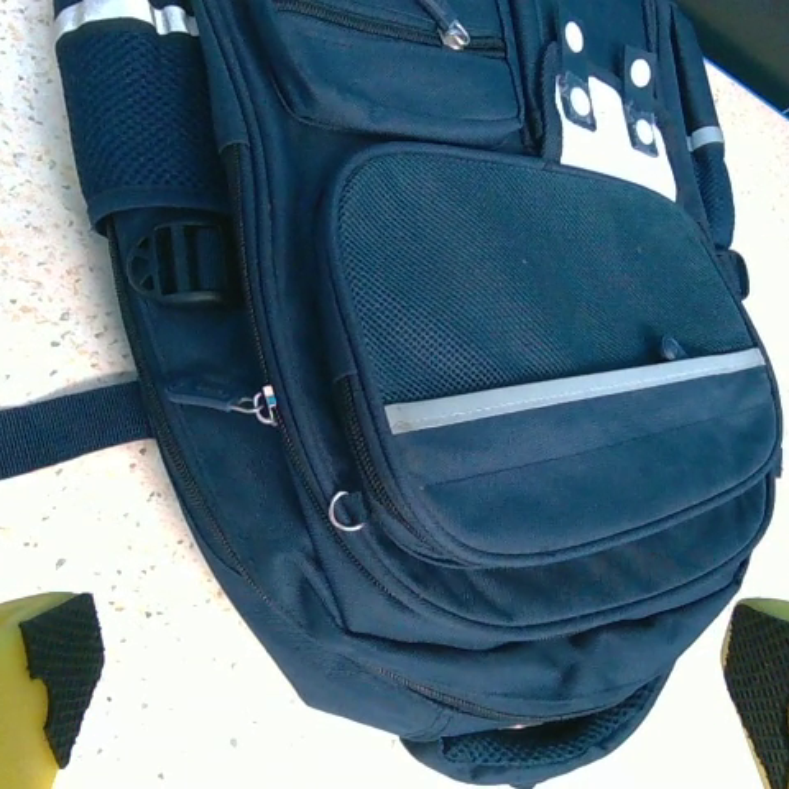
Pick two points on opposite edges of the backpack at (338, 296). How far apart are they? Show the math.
Physical span ≈ 31.4 cm
Edges: (82, 190), (774, 478)
Apparent span = √((774 − 82)² + (478 − 190)²) = 750 px
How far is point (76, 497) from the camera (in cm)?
23.7
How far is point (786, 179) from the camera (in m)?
0.585
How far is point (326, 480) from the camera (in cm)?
19.7
